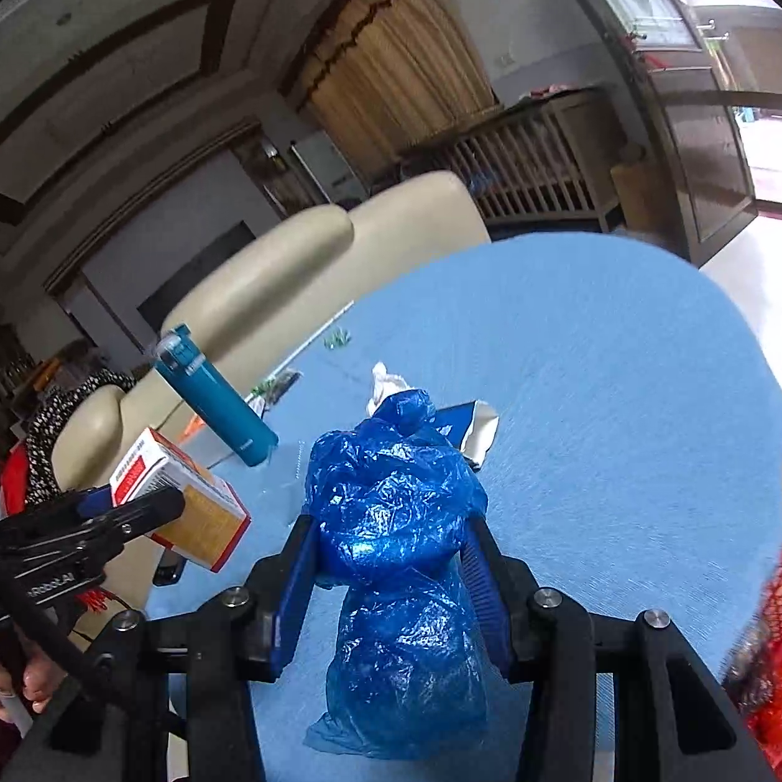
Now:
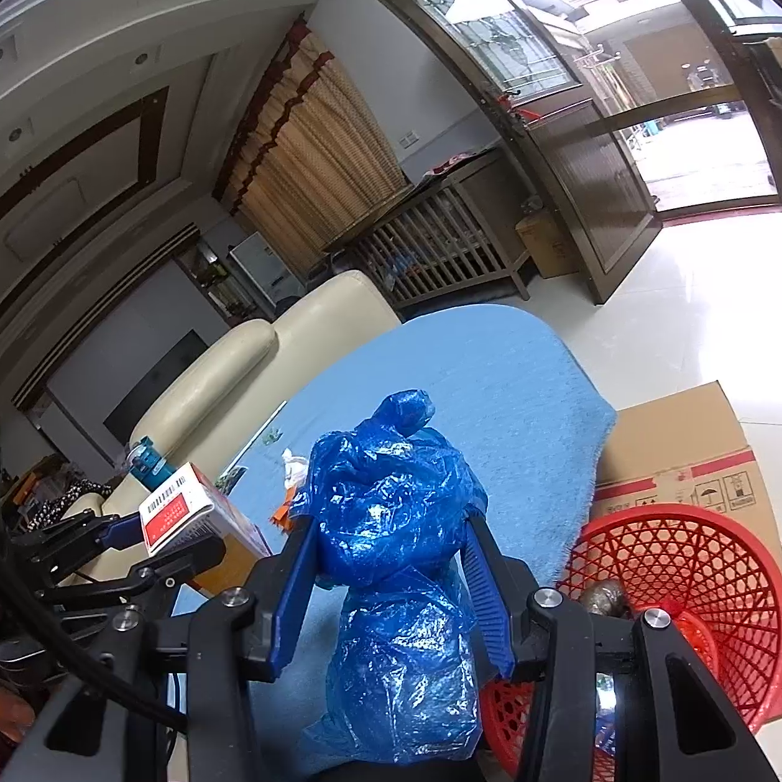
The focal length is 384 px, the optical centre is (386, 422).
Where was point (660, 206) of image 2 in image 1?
[757, 194]
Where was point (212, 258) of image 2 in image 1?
[272, 152]
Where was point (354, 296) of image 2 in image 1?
[443, 198]
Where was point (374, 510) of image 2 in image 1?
moved
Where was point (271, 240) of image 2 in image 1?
[338, 140]
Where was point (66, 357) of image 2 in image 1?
[105, 241]
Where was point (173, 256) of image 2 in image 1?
[229, 146]
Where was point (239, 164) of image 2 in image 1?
[312, 61]
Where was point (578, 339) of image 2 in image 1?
hidden
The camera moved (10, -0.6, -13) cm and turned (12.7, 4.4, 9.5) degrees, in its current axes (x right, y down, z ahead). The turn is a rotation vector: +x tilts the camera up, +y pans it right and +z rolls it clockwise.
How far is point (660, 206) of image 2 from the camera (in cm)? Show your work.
Match in image 1: (757, 194)
Lens distortion: too large to triangulate
Depth by eye ≈ 162.3 cm
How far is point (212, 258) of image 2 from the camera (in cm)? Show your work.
Match in image 1: (272, 152)
Lens distortion: too large to triangulate
Depth by eye ≈ 422.1 cm
